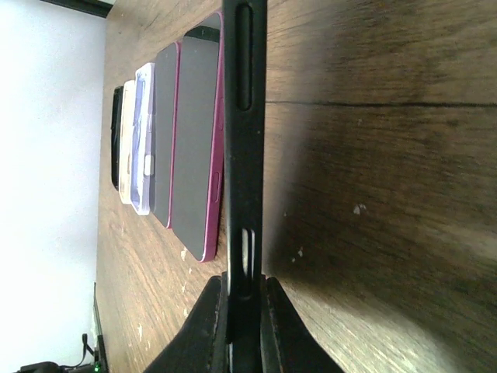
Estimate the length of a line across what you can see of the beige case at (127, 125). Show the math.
True span ≈ 15.7 cm
Opposite edges: (124, 203), (129, 81)
Apparent span = sqrt((129 - 124)^2 + (203 - 81)^2) = 122 px
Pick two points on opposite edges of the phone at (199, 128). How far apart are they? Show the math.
True span ≈ 14.8 cm
Opposite edges: (192, 255), (207, 18)
Apparent span = sqrt((207 - 192)^2 + (255 - 18)^2) = 237 px
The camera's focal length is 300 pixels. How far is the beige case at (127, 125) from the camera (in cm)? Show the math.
Depth = focal length * true span / apparent span = 300 * 15.7 / 122 = 38.6 cm
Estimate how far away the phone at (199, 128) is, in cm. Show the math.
Depth = focal length * true span / apparent span = 300 * 14.8 / 237 = 18.7 cm
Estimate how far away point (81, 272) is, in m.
0.858
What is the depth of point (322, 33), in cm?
11.2
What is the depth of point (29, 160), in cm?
72.8
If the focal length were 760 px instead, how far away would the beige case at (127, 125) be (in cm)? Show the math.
Depth = focal length * true span / apparent span = 760 * 15.7 / 122 = 97.8 cm
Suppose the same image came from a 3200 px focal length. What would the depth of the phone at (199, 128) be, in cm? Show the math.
Depth = focal length * true span / apparent span = 3200 * 14.8 / 237 = 199.8 cm
